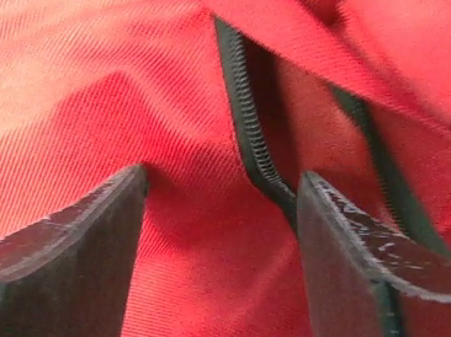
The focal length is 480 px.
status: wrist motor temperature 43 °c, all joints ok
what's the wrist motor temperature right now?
43 °c
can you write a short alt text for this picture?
a close-up of red fabric with dark zipper strips, seen past the gripper's fingers.
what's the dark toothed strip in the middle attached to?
red fabric
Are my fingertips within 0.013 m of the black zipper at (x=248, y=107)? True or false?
False.
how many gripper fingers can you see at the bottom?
two
